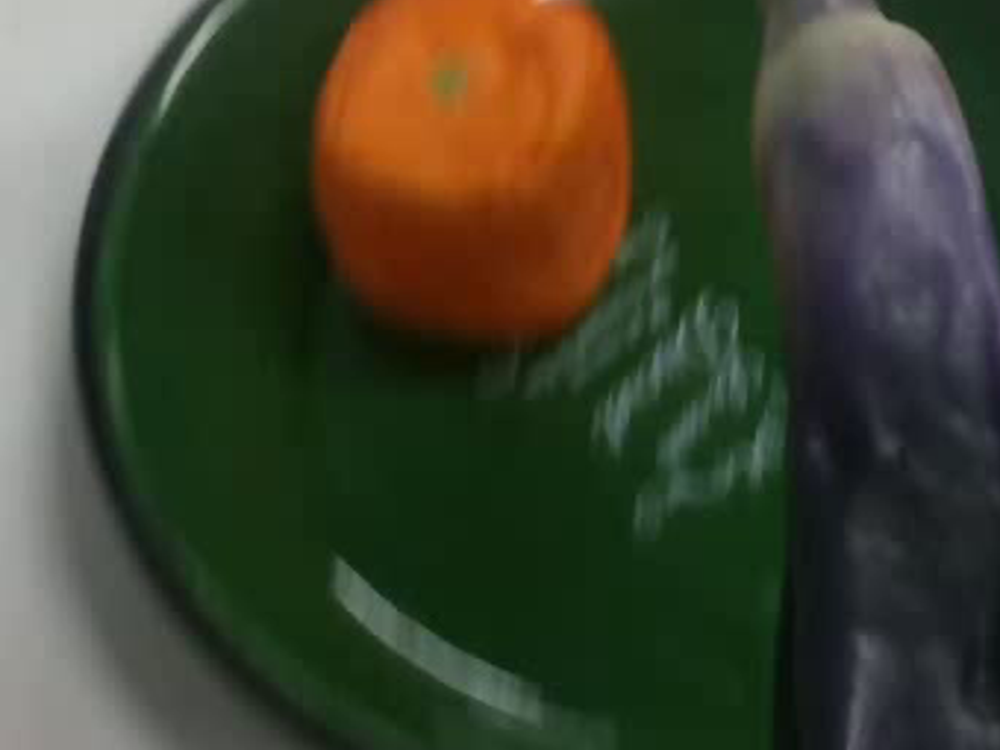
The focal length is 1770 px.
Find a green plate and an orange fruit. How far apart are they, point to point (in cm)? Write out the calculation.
Green plate: pixel (454, 680), depth ≈ 33.8 cm
Orange fruit: pixel (472, 145), depth ≈ 32.5 cm
Gap across the image ≈ 9.9 cm
Depth gap = 33.8 − 32.5 = 1.3 cm
Straight-line distance = √(gap across the image² + depth gap²) = √(9.9² + 1.3²) = 10.0 cm
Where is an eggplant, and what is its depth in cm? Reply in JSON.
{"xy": [927, 622], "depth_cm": 16.4}
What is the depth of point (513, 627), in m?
0.346
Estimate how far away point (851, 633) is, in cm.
16.3
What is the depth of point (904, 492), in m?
0.166
